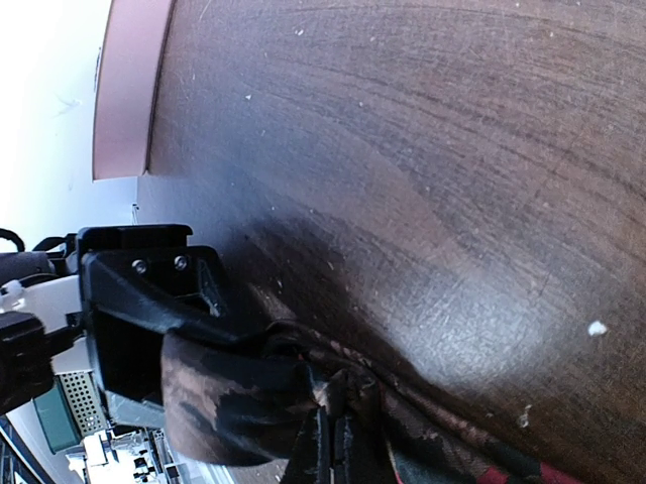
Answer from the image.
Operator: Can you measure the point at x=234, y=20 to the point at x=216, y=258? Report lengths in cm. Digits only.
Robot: 13.8
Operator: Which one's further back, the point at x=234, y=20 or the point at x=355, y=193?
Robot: point at x=234, y=20
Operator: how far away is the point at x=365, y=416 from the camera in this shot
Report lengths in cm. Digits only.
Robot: 8.4
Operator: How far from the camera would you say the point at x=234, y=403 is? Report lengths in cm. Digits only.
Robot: 9.0
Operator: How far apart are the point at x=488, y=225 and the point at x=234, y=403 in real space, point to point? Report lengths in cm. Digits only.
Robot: 8.3
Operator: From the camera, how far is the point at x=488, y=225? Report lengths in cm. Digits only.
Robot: 6.5
